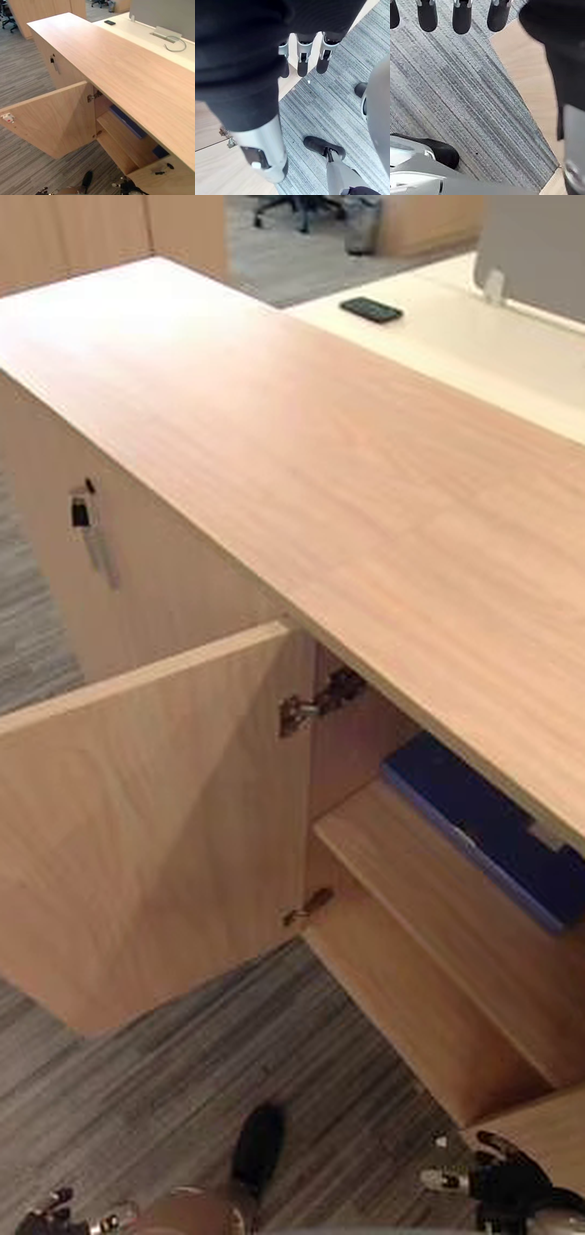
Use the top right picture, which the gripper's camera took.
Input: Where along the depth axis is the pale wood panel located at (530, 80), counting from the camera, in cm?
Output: 58.1 cm from the camera.
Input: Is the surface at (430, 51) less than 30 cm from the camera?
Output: no
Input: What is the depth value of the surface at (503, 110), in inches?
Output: Roughly 27.2 in.
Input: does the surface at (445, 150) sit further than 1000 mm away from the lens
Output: no
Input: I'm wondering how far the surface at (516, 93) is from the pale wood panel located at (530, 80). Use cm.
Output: approx 13.7 cm
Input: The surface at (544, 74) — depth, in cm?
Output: Somewhere near 52.8 cm.
